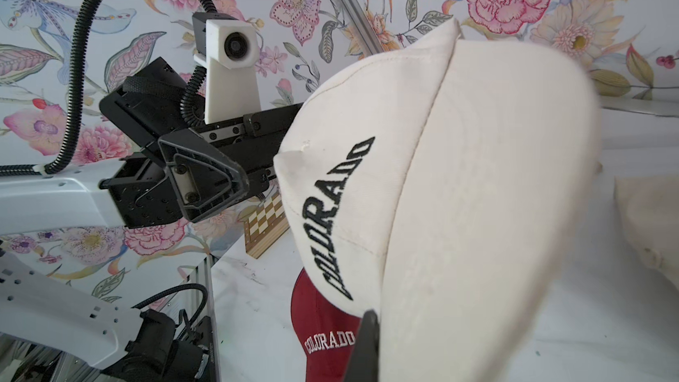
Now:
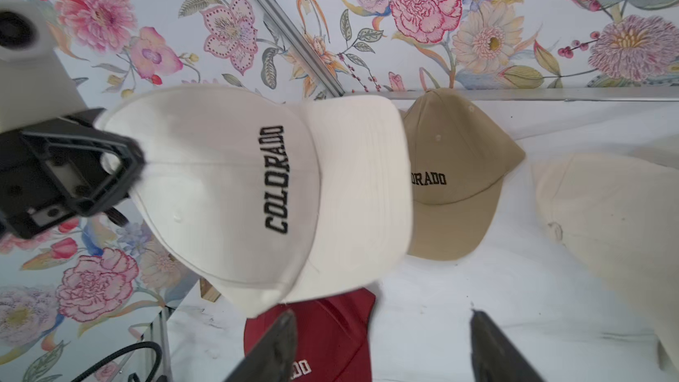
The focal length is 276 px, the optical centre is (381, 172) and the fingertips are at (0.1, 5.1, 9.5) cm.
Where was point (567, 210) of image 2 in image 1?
[669, 237]
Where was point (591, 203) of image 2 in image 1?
out of view
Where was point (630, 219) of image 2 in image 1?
out of view
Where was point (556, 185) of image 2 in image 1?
[653, 207]
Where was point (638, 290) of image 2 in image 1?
out of view
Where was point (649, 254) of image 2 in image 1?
out of view
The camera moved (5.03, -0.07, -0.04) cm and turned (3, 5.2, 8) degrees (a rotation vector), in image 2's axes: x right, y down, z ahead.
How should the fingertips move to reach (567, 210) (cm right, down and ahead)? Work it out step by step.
In image 1: (669, 237)
Lens distortion: small
Corrected for the turn = (669, 237) rotated by (-3, -5.2, -8) degrees = (630, 210)
Parallax in x = 630 - 567 = 63 px
Pixels from centre = 630 - 381 = 249 px
Depth = (focal length · move right - pixels from centre · move ahead) / parallax = (276 · 5.03 - 249 · (-0.04)) / 63 = (1388.28 - (-9.96)) / 63 = 1398.24 / 63 = 22.2 cm
Right of the camera ≈ 15.0 cm
Down from the camera ≈ 2.9 cm
From the fingertips = (right, down, depth) - fingertips = (15.0, 2.9, 22.2) - (0.1, 5.1, 9.5) = (14.9, -2.2, 12.7) cm
Is that point where the fingertips would close? no
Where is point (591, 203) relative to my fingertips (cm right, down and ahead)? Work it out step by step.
In image 1: out of view, so can't triangulate
Estimated depth ≈ 21.4 cm
Right of the camera = (x - centre x) · depth / focal length = (591 - 381) · 21.4 / 276 = 16.3 cm
Down from the camera = (y - centre y) · depth / focal length = (203 - 172) · 21.4 / 276 = 2.4 cm
From the fingertips = (right, down, depth) - fingertips = (16.3, 2.4, 21.4) - (0.1, 5.1, 9.5) = (16.2, -2.7, 11.9) cm
Is that point where the fingertips would close? no
